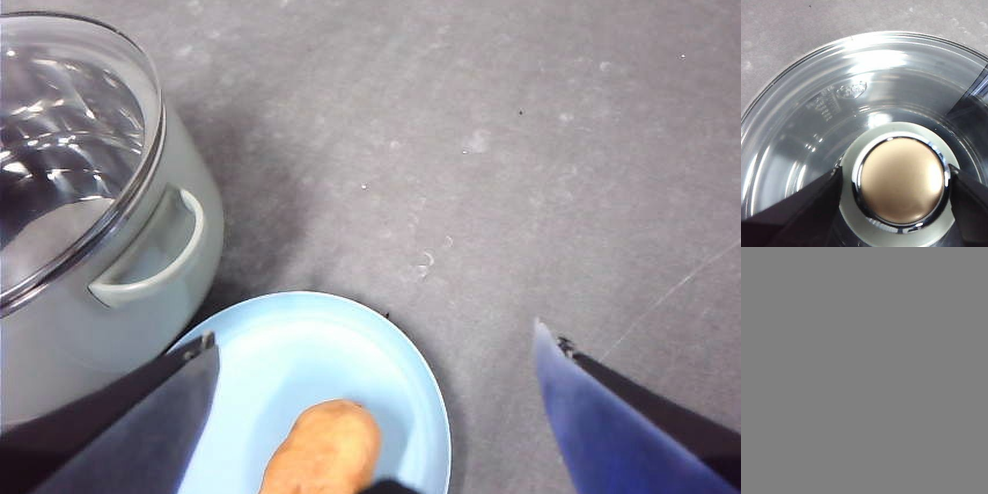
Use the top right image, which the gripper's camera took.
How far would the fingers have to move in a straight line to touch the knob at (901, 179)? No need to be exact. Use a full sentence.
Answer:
From the end effector fingertips to the knob at (901, 179) it is 2 centimeters.
